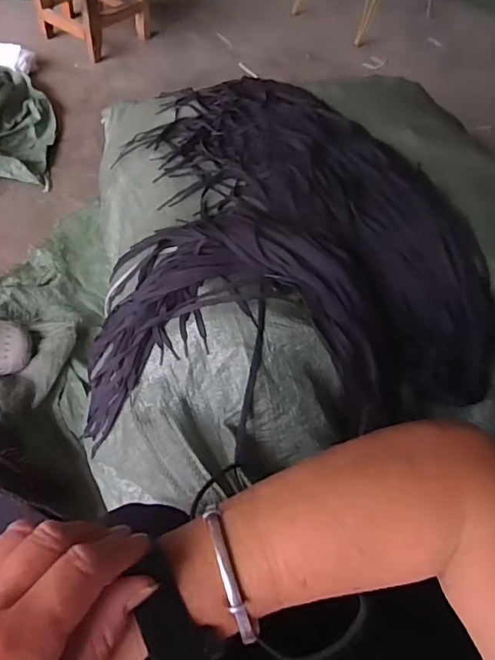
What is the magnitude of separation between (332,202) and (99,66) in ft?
4.19

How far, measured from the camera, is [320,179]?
2.647ft

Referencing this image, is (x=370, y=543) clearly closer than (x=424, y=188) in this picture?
Yes

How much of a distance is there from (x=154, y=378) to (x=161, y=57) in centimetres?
146.3

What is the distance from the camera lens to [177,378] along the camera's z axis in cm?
66.0

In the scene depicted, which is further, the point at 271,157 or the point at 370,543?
the point at 271,157

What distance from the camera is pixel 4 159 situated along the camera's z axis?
1.23 metres

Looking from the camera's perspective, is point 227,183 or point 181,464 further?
point 227,183

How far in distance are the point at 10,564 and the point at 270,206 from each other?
69.1 cm

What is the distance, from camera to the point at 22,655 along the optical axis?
19.8cm

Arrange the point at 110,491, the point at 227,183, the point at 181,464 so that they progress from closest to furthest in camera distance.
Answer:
the point at 181,464
the point at 110,491
the point at 227,183

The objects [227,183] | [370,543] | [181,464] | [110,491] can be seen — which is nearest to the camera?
[370,543]

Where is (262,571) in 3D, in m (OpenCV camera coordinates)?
(0.006, 0.111, 0.263)

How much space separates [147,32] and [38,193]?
0.88 metres

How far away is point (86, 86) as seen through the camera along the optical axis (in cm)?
160.3

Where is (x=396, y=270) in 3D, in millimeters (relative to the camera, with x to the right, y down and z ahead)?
(201, -83, 737)

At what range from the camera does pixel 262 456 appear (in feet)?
2.15

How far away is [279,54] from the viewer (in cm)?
185.8

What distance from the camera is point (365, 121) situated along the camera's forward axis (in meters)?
0.99

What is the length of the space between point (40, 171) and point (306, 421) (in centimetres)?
98.9

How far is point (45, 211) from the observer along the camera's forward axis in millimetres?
1200

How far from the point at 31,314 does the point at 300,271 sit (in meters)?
0.60

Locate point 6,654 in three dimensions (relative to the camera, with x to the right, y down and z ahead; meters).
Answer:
(-0.086, 0.114, 0.195)
